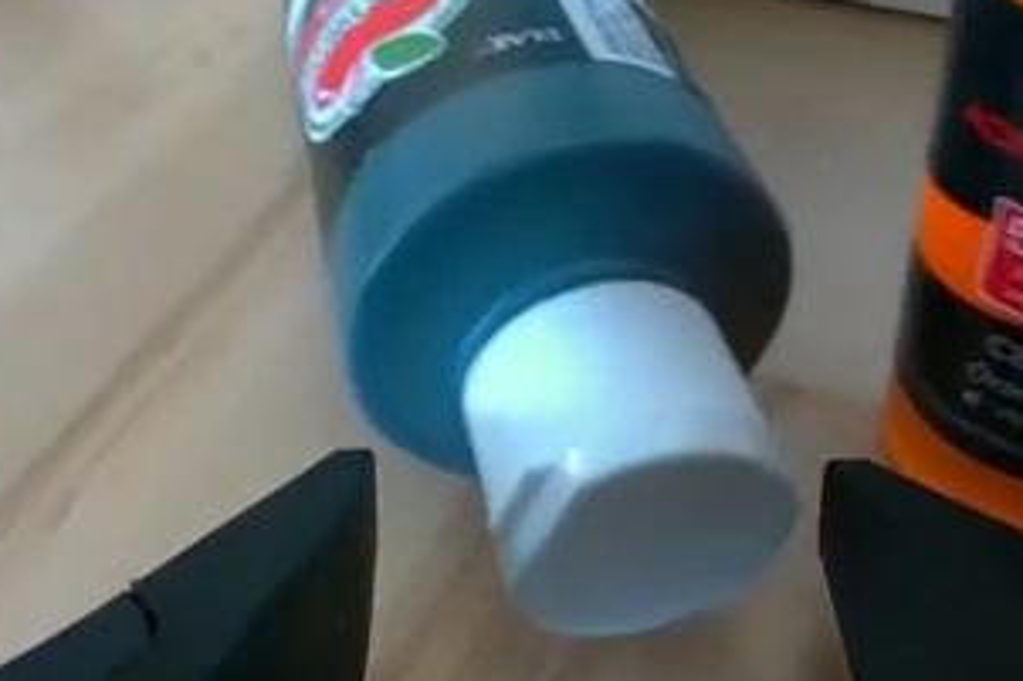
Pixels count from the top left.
The dark bottle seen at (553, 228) or the white cap seen at (631, 465): which is more compact in the real world? The white cap
Please state how far the dark bottle seen at (553, 228) has to travel left/right, up/down and forward/back, in directions relative to the camera, to get to the white cap seen at (631, 465). Right: 0.006 m / down: 0.020 m / back: 0.013 m
